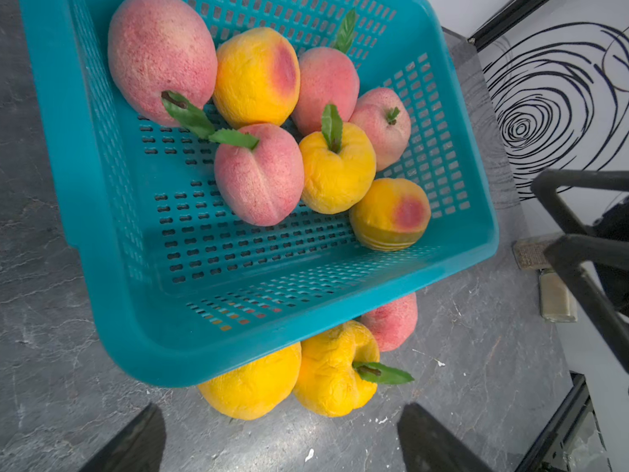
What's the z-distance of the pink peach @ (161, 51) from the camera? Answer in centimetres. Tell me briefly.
Estimated at 17.4 cm.
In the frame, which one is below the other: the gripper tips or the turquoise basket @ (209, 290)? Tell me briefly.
The gripper tips appear below the turquoise basket @ (209, 290) in the frame.
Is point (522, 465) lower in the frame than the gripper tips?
Yes.
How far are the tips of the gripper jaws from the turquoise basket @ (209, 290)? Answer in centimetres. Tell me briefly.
roughly 14.8 cm
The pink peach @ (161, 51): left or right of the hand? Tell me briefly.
Hmm, left.
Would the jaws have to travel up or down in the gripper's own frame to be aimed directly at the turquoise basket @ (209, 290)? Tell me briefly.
Move down.
